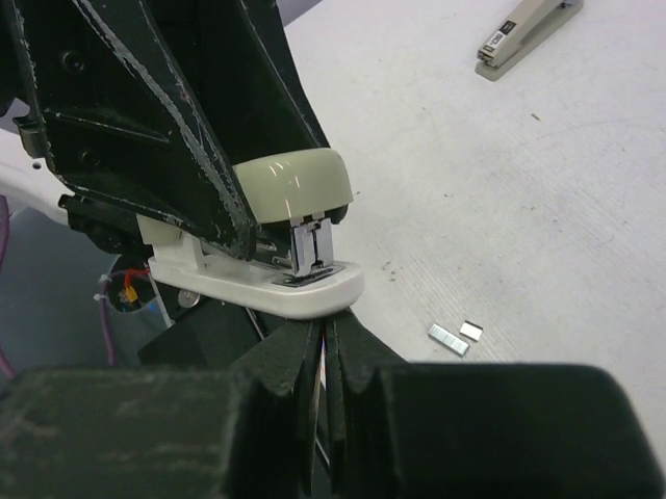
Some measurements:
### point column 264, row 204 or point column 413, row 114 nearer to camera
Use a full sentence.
Of the two, point column 264, row 204 and point column 413, row 114, the one nearest the camera is point column 264, row 204.

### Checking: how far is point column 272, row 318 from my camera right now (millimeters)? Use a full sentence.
Seen from the camera, point column 272, row 318 lies at a depth of 443 mm.

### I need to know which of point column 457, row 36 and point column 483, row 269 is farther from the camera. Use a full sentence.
Given point column 457, row 36 and point column 483, row 269, the farther one from the lens is point column 457, row 36.

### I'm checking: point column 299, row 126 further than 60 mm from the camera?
Yes

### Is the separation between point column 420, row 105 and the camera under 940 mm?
Yes

